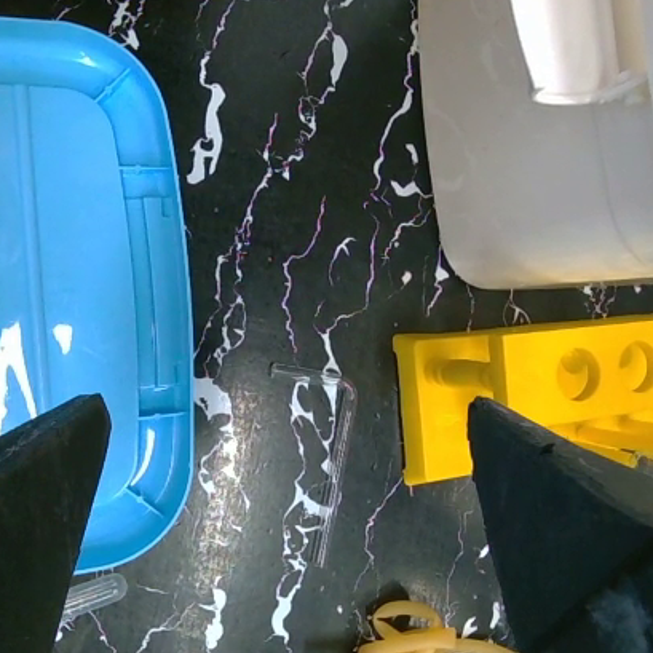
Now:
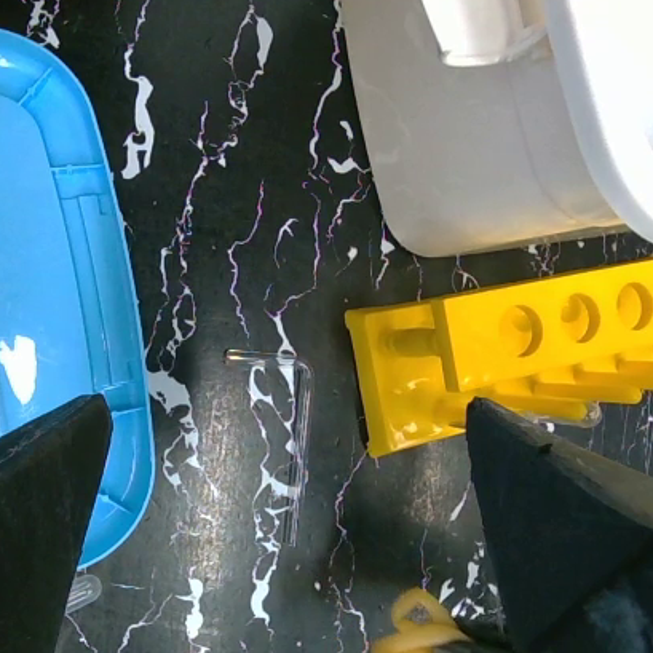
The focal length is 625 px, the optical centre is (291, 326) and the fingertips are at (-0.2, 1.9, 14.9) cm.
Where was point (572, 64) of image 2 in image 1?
out of view
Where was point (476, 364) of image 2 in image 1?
[529, 404]
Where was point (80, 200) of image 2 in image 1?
[144, 201]
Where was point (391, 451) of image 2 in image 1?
[427, 480]
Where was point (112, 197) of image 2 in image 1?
[177, 200]
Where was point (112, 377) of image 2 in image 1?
[158, 379]
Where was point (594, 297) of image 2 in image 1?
out of view
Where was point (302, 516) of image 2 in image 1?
[332, 538]
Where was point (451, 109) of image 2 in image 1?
[523, 143]
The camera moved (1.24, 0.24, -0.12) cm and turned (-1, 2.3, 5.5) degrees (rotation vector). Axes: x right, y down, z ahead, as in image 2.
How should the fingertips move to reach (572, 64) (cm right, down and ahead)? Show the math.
Match in image 1: out of view, so can't triangulate
Estimated depth ≈ 17.0 cm
Right of the camera = (x - centre x) · depth / focal length = (572 - 291) · 17.0 / 625 = 7.6 cm
Down from the camera = (y - centre y) · depth / focal length = (64 - 326) · 17.0 / 625 = -7.1 cm
Offset = (right, down, depth) - fingertips = (7.6, -7.1, 17.0) - (-0.2, 1.9, 14.9) = (7.8, -9.0, 2.1) cm
Between the fingers? no
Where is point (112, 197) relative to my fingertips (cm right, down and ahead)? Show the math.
Match in image 1: (177, 200)
Lens distortion: small
With the camera's turn undone = (177, 200) rotated by (1, -2.3, -5.5) degrees = (138, 200)
Disparity in x = 138 - 112 = 26 px
Pixels from centre = 138 - 291 = -153 px
Depth = (focal length · move right - pixels from centre · move ahead) / disparity = (625 · 1.24 - (-153) · (-0.12)) / 26 = (775 - 18.36) / 26 = 756.64 / 26 = 29.1 cm
Right of the camera = (x - centre x) · depth / focal length = (112 - 291) · 29.1 / 625 = -8.3 cm
Down from the camera = (y - centre y) · depth / focal length = (197 - 326) · 29.1 / 625 = -6.0 cm
Offset = (right, down, depth) - fingertips = (-8.3, -6.0, 29.1) - (-0.2, 1.9, 14.9) = (-8.1, -7.9, 14.2) cm
Between the fingers? no
